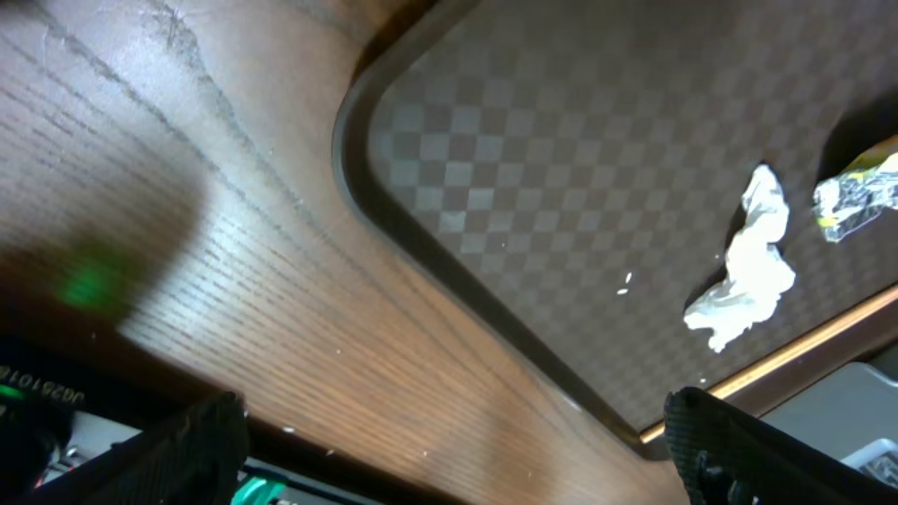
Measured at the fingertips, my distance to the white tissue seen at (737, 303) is 0.267 metres.
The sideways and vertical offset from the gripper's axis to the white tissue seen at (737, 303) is 0.183 metres to the right and 0.084 metres down.
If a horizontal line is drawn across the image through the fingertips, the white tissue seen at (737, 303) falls above it.
